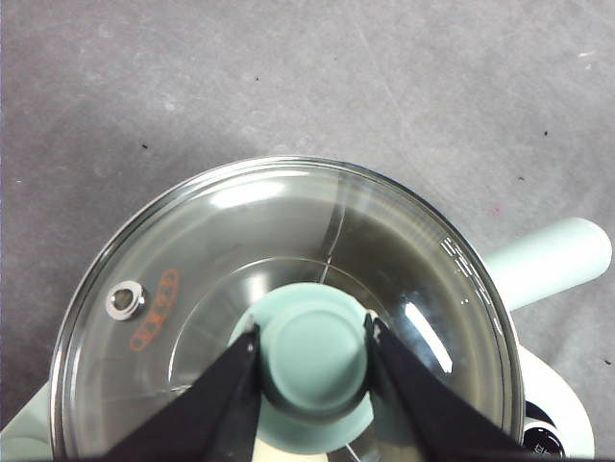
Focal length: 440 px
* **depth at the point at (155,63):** 0.35 m
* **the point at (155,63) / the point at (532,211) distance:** 0.32 m
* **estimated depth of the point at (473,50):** 0.39 m
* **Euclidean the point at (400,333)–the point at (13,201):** 0.27 m
